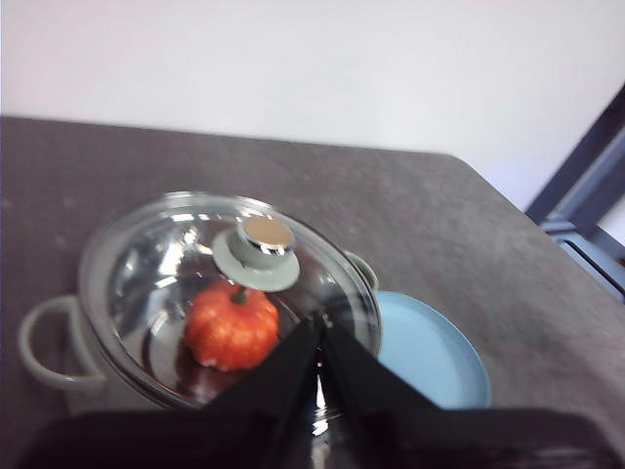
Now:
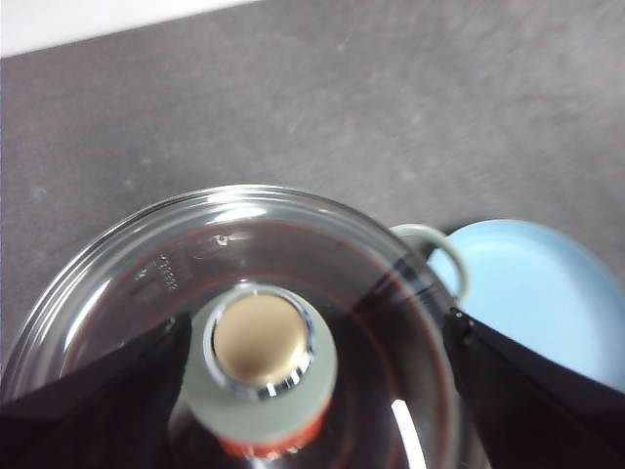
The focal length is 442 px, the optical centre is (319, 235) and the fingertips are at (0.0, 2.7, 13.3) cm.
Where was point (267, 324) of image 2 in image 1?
[269, 228]
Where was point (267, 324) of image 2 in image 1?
[269, 228]
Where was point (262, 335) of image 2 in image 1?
[266, 230]
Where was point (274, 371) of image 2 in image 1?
[269, 244]
